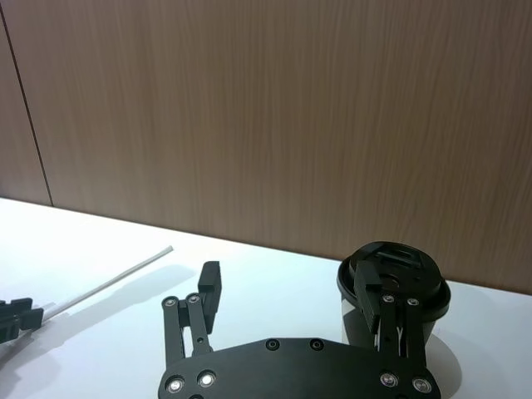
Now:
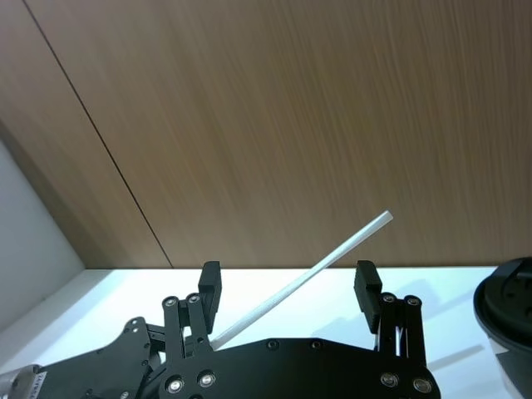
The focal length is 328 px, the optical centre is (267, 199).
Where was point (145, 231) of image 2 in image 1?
[32, 158]
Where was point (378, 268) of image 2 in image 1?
[267, 247]
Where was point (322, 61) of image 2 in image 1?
[270, 32]
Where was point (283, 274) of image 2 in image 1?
[175, 236]
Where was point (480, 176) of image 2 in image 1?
[372, 180]
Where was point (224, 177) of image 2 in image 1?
[141, 120]
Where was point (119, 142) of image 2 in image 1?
[27, 46]
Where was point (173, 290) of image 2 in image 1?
[47, 228]
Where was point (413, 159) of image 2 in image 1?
[323, 150]
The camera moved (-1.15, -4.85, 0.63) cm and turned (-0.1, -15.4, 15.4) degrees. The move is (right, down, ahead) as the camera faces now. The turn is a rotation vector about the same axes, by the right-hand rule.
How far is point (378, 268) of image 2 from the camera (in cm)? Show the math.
Same point in image 1: (267, 247)
Lens distortion: small
With the camera's turn undone = (267, 247) rotated by (0.1, 15.4, -15.4) degrees = (370, 234)
Parallax in y = 234 - 268 = -34 px
Pixels from centre = 234 - 199 = 35 px
Depth = (focal length · move down - pixels from centre · move ahead) / parallax = (328 · (-4.85) - 35 · 0.63) / (-34) = (-1590.8 - 22.05) / (-34) = -1612.85 / (-34) = 47.4 cm
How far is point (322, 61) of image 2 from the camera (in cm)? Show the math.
Same point in image 1: (270, 32)
Lens distortion: small
With the camera's turn undone = (270, 32) rotated by (0.1, 15.4, -15.4) degrees = (313, 21)
Parallax in y = 21 - 61 = -40 px
Pixels from centre = 21 - 199 = -178 px
Depth = (focal length · move down - pixels from centre · move ahead) / parallax = (328 · (-4.85) - (-178) · 0.63) / (-40) = (-1590.8 - (-112.14)) / (-40) = -1478.66 / (-40) = 37.0 cm
